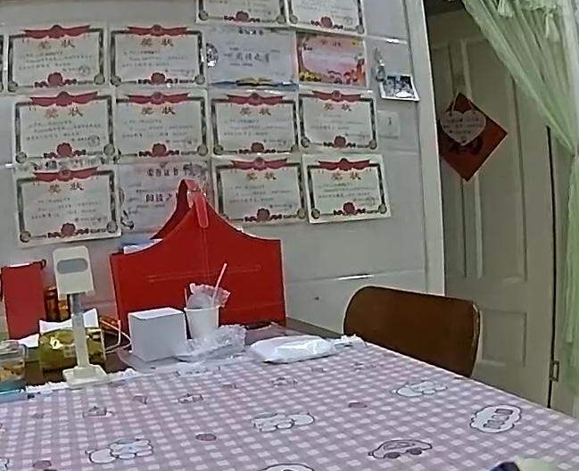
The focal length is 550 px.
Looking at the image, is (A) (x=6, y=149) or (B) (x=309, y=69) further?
(B) (x=309, y=69)

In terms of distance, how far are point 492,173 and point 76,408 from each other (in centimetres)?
218.6

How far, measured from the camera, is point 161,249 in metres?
1.245

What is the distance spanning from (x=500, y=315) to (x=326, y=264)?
123.0cm

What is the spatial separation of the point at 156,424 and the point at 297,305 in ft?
3.150

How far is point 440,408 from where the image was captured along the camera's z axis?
671 millimetres

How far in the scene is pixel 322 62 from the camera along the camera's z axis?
1647mm

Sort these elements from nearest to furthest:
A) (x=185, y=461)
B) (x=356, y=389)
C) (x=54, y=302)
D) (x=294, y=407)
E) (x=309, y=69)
(x=185, y=461)
(x=294, y=407)
(x=356, y=389)
(x=54, y=302)
(x=309, y=69)

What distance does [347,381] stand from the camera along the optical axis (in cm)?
81.2

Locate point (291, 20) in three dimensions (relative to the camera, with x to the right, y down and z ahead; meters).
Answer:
(0.008, -0.662, 1.604)

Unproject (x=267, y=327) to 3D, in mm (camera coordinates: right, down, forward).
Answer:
(-51, 213, 1263)

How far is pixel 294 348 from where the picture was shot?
3.202 ft

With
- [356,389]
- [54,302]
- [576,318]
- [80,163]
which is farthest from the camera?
[576,318]

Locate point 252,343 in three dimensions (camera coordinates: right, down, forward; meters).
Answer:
(-0.069, 0.203, 1.021)

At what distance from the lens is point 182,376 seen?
88.8cm

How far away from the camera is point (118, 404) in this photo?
74.7cm

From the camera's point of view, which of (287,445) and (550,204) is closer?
(287,445)

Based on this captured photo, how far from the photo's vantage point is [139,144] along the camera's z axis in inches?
56.25

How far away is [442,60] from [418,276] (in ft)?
4.287

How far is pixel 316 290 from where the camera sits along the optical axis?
1.632m

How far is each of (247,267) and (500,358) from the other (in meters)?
1.666

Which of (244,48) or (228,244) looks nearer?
(228,244)

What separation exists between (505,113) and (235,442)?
2.221 meters
